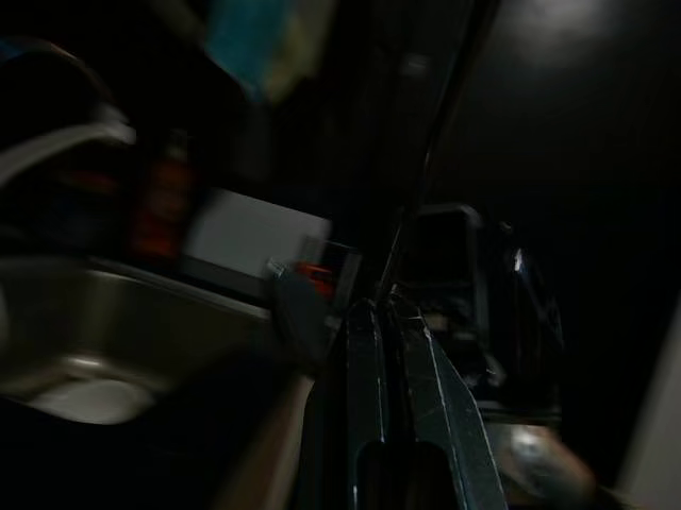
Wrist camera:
Query: Tell me how far into the scene pixel (439, 370) sits, measured from the camera. In inches, please.
Result: about 3.0 inches
Query: depth from camera for pixel (428, 436)
In inches, please.
Result: about 2.5 inches
Query: Could you estimate how far pixel (108, 264) is from the camera? In inches, please.
Result: about 30.8 inches
Query: please estimate depth for pixel (381, 315)
In inches, please.
Result: about 3.7 inches
